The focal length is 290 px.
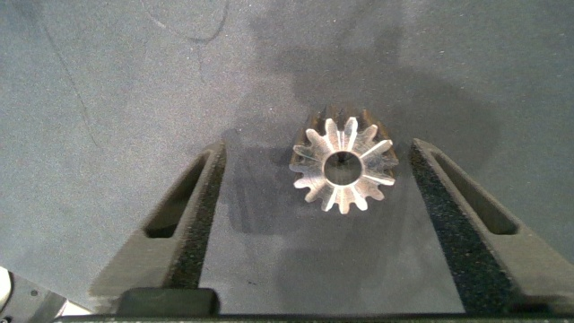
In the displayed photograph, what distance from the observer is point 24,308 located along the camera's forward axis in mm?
297

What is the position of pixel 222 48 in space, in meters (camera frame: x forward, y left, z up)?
(0.127, 0.030, 0.050)

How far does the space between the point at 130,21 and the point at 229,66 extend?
47 mm

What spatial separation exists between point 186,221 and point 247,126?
0.07 meters

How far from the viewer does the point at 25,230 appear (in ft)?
0.61

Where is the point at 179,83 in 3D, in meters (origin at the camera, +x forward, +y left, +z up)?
(0.136, 0.052, 0.037)

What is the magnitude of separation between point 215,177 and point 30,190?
0.14m

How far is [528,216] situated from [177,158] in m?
0.18

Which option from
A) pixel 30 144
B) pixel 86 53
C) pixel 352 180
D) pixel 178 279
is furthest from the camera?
pixel 30 144

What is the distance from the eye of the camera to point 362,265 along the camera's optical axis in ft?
0.55

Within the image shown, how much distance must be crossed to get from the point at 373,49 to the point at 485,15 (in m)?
0.04

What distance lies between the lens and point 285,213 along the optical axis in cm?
15.9

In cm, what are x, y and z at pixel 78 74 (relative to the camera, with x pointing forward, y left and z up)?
(14.0, 10.3, 4.2)

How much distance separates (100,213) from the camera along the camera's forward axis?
0.571 feet

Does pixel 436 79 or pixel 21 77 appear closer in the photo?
pixel 436 79

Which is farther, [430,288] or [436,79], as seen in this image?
[430,288]

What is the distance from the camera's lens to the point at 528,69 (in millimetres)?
116

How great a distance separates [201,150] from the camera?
148mm

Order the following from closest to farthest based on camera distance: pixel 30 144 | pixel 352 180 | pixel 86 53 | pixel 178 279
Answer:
pixel 178 279 → pixel 352 180 → pixel 86 53 → pixel 30 144

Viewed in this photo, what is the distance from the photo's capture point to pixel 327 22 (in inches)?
4.63

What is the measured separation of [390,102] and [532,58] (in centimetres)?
5.5

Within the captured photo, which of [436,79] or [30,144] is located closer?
[436,79]

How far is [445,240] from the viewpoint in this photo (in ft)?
0.31
